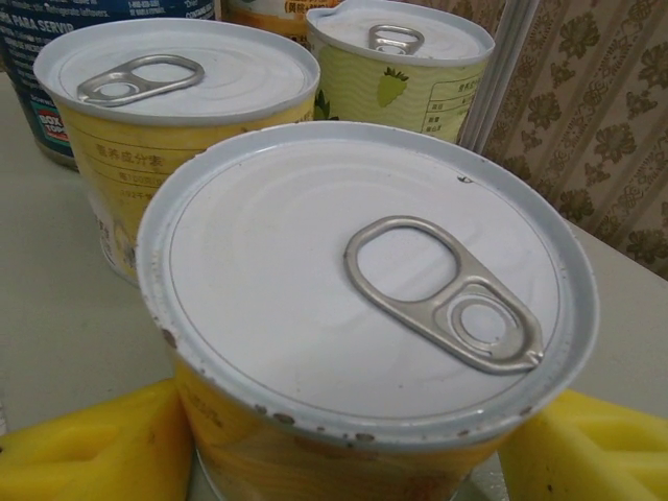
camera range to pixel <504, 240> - 73 mm
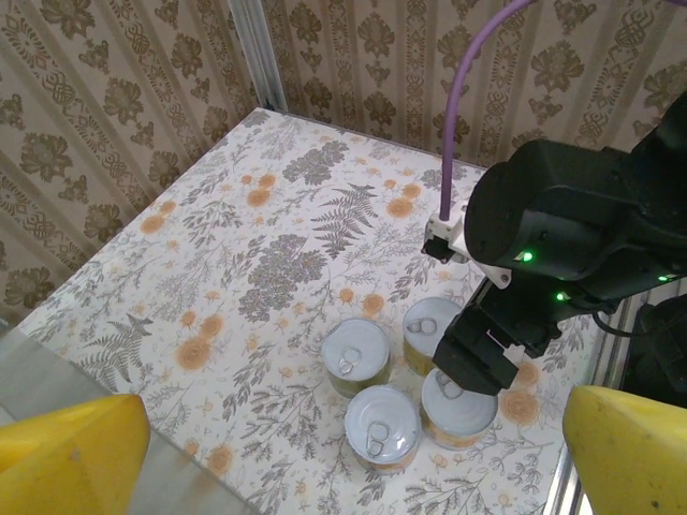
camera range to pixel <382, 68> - 713 mm
